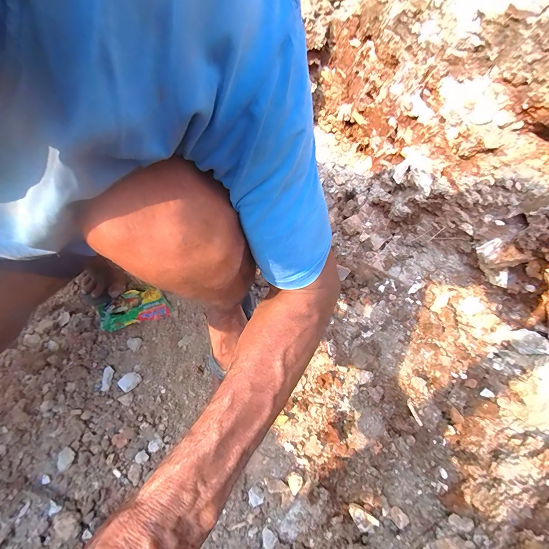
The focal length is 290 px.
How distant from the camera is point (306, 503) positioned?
449 millimetres

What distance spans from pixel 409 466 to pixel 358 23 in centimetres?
89.6

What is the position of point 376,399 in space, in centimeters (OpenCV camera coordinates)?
(18.6, 22.7, 53.3)

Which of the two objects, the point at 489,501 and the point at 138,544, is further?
the point at 489,501

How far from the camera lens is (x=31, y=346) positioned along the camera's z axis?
64.2 centimetres

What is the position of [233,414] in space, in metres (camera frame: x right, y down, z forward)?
(-0.034, 0.113, 0.237)

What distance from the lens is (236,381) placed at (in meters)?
0.254

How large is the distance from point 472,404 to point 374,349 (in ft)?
0.604

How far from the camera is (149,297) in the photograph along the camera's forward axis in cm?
66.8

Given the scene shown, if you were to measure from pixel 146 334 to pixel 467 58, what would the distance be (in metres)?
0.774

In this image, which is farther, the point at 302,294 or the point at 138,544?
the point at 302,294

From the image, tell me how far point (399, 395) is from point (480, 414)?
0.133 meters

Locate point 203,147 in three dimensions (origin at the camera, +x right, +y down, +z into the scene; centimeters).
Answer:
(-4.2, -7.6, 17.6)

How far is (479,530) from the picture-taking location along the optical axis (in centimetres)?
37.4

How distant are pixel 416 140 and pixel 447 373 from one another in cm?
45.1

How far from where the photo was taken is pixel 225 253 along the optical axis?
21.9cm

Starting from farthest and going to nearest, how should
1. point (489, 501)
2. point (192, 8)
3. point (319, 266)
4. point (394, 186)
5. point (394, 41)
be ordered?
point (394, 186)
point (394, 41)
point (489, 501)
point (319, 266)
point (192, 8)

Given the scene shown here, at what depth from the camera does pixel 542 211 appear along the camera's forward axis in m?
0.429

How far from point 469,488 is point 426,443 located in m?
0.081

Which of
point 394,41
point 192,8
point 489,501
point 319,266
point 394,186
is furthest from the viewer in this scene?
point 394,186

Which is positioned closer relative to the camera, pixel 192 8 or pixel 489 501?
pixel 192 8

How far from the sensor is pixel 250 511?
0.454 metres

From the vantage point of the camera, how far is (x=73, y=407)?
0.564 metres
